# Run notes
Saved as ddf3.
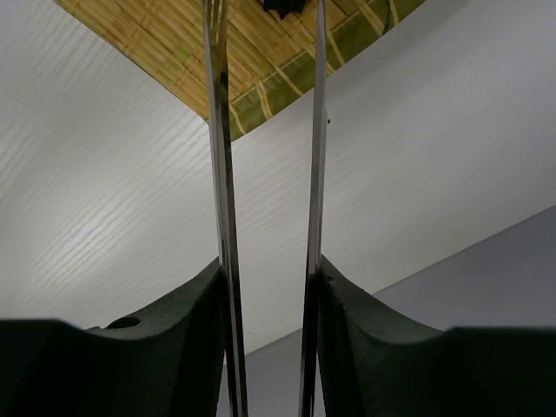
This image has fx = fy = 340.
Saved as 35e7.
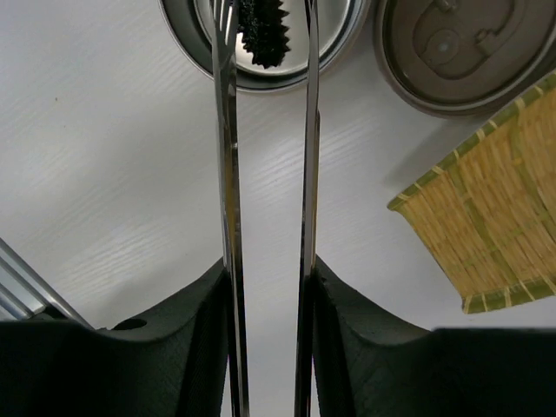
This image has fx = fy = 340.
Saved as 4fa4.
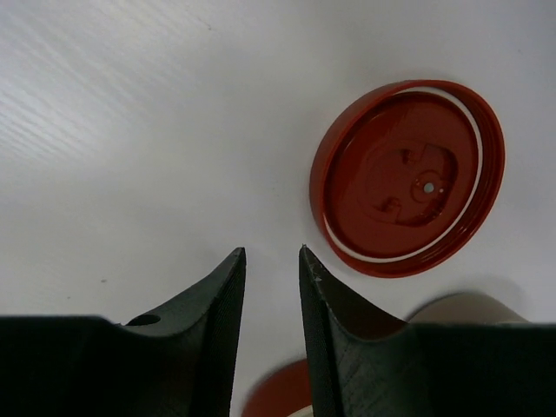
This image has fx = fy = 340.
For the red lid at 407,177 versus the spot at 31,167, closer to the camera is the spot at 31,167.
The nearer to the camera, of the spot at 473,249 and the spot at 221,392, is the spot at 221,392.
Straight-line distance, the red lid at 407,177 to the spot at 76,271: 19 centimeters.
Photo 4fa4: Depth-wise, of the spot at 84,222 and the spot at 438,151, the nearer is the spot at 84,222.
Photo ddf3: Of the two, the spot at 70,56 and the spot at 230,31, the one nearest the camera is the spot at 230,31.
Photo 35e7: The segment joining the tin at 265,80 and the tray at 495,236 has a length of 21 centimeters.
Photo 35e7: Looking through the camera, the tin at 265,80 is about 23 centimeters away.
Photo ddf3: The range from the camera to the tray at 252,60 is 16 centimeters.
